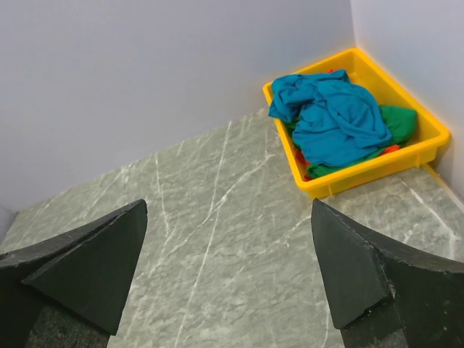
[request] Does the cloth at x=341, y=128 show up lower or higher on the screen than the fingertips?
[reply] Higher
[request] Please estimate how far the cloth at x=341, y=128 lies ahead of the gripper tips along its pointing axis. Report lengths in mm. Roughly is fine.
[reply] 312 millimeters
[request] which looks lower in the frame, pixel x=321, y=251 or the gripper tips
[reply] Pixel x=321, y=251
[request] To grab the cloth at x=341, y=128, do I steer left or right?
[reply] Right
